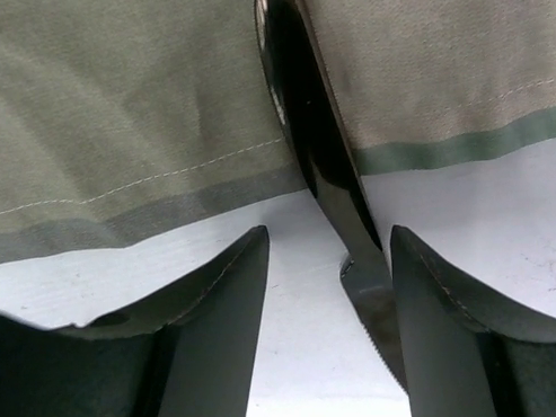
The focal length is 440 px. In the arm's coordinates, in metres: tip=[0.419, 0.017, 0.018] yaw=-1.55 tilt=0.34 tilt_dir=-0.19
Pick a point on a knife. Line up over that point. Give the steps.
Knife: at (297, 78)
Where the gripper would land: (326, 231)
Gap right in the image: about -0.008 m
Gap up in the image: about 0.057 m
Image right, in the arm's axes = (cos(yaw), sin(yaw)) = (cos(-1.55), sin(-1.55)) = (0.021, -1.000)
Image up, in the arm's axes = (-sin(yaw), cos(yaw)) = (1.000, 0.021)
Move = gap right * image right + gap up * image up = -0.008 * (0.021, -1.000) + 0.057 * (1.000, 0.021) = (0.057, 0.009) m
New position = tip + move = (0.419, 0.017) + (0.057, 0.009) = (0.476, 0.026) m
Length of the move = sqrt(0.057^2 + 0.009^2) = 0.058 m
Already lined up (within 0.02 m)? 0.058 >= 0.02, so no
